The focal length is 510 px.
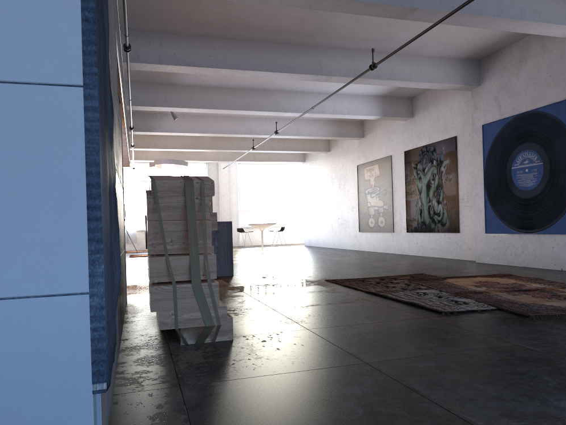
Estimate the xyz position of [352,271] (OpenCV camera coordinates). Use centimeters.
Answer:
(124, 105, 892)

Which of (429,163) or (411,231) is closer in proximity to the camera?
(429,163)

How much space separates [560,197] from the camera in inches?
312

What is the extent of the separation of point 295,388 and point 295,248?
1599 cm

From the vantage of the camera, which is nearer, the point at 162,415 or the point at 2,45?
the point at 2,45

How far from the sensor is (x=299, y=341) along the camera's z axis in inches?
144

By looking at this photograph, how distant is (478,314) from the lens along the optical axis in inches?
175

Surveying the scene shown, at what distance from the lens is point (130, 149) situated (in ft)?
54.3

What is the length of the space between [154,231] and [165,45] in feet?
17.5

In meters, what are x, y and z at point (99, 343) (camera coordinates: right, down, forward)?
(-0.62, 0.45, 1.74)

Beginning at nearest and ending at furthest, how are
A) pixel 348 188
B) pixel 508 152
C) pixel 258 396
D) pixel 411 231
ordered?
pixel 258 396, pixel 508 152, pixel 411 231, pixel 348 188

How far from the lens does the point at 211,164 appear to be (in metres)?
22.7

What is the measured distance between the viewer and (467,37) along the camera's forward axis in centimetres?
861

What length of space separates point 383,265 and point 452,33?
4.43 m

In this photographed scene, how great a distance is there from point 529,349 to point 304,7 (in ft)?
15.3

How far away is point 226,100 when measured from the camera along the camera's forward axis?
11.4m

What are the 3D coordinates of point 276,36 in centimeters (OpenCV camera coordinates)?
(-11, -289, 840)

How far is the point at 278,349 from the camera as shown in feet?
11.3

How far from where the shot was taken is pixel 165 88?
36.2 feet

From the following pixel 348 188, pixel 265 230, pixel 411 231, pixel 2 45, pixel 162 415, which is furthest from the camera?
pixel 265 230

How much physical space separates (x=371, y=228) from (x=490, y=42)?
7164mm

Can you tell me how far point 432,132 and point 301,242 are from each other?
503 inches
